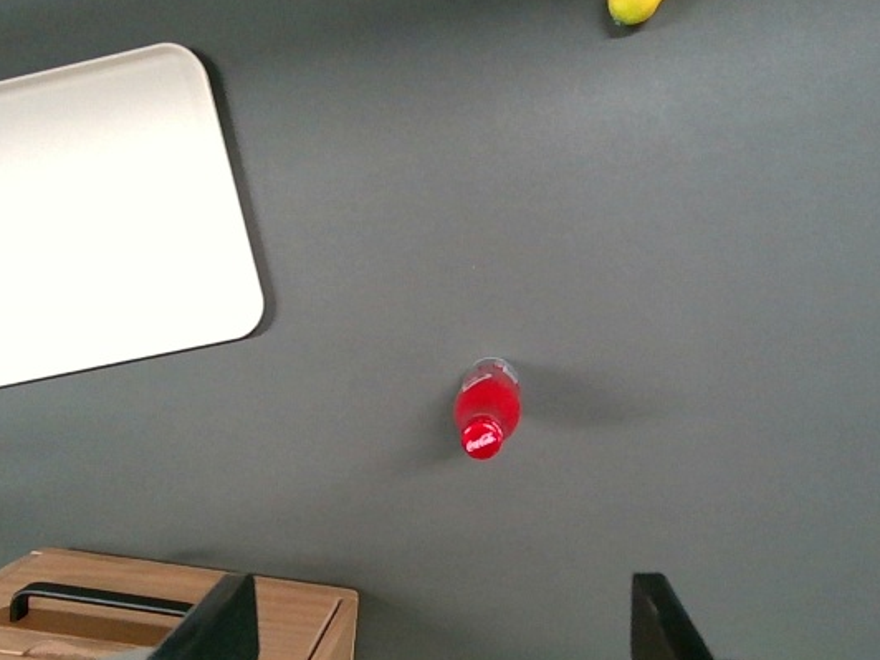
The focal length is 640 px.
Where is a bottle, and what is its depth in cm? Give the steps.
Location: (490, 394)
Endpoints: (455, 408), (520, 408)
Apparent span = 520 - 455 = 65 px
Real span: about 5.2 cm
Depth = focal length * real span / apparent span = 640 * 5.2 / 65 = 51.2 cm
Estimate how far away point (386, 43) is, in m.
0.568
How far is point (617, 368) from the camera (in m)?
0.601
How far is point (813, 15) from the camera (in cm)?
53.1
